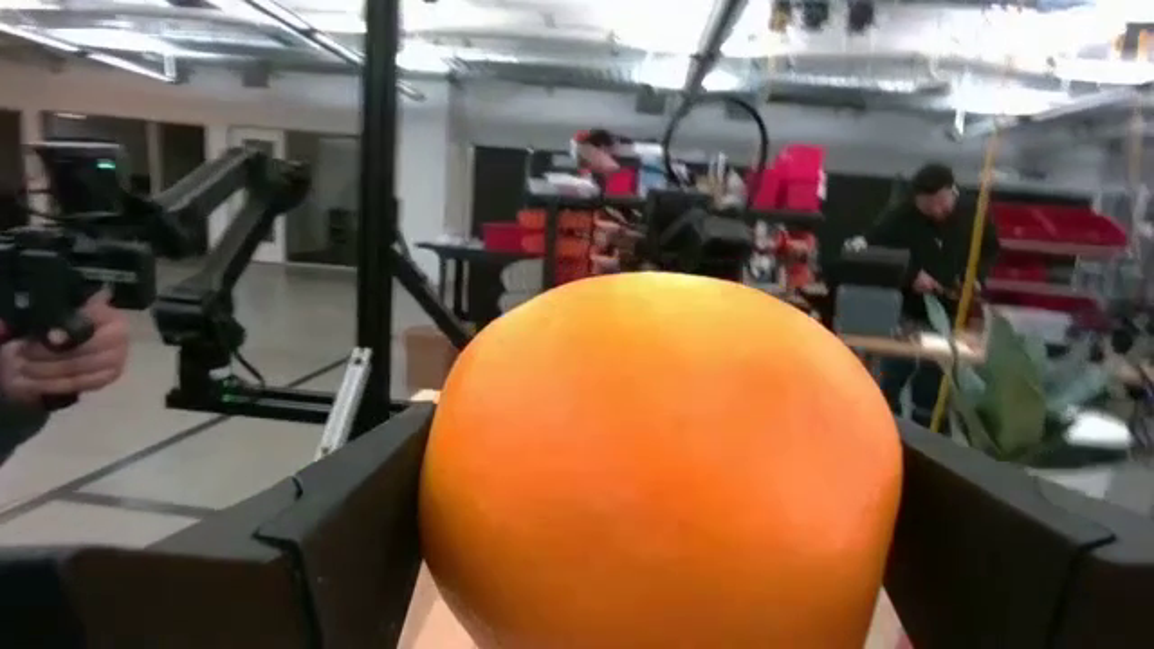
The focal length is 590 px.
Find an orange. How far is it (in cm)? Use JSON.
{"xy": [662, 475], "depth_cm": 6.9}
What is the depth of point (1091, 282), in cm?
363.5
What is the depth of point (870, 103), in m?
4.347
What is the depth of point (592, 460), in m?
0.071
